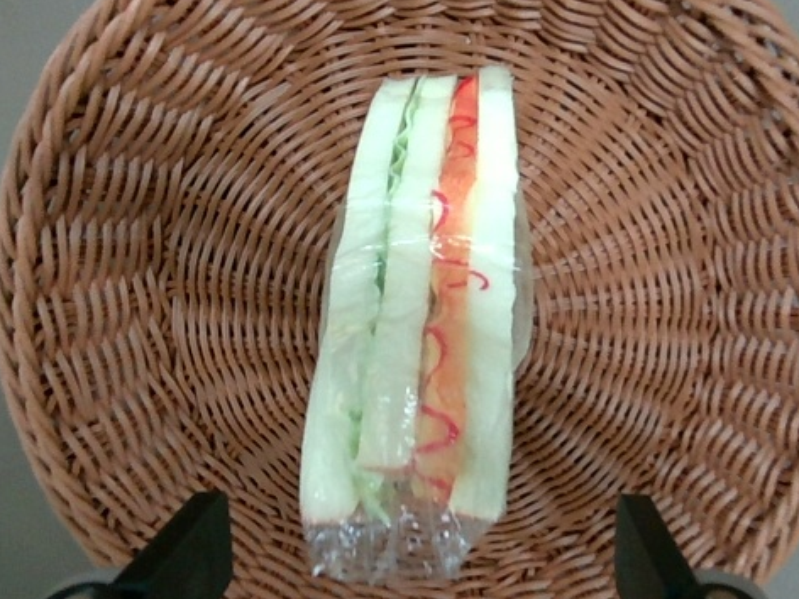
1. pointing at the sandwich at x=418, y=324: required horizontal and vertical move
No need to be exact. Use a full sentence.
The sideways and vertical offset from the gripper's axis to the sandwich at x=418, y=324 is 0 cm left and 4 cm up.
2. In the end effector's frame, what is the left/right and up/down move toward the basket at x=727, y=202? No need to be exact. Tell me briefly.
Shift 11 cm right and 7 cm up.
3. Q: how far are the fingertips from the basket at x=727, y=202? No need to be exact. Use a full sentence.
Measured from the fingertips, the basket at x=727, y=202 is 16 cm away.
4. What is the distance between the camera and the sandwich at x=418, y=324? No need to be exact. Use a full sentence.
Seen from the camera, the sandwich at x=418, y=324 lies at a depth of 16 cm.
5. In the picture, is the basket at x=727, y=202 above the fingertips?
Yes.
